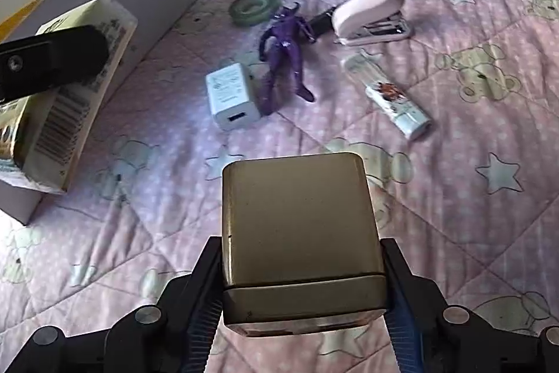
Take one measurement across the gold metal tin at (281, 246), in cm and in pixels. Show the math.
Real size ≈ 4.5 cm
Edges: (221, 251), (380, 238)
Size in pixels = sqrt((380 - 221)^2 + (251 - 238)^2) = 160 px
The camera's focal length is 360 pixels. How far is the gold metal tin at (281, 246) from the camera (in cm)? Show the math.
Depth = focal length * real size / size in pixels = 360 * 4.5 / 160 = 10.1 cm
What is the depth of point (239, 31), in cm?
31.6
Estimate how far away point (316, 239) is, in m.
0.098
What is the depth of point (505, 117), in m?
0.207
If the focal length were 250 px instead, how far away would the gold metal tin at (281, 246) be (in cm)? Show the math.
Depth = focal length * real size / size in pixels = 250 * 4.5 / 160 = 7.0 cm
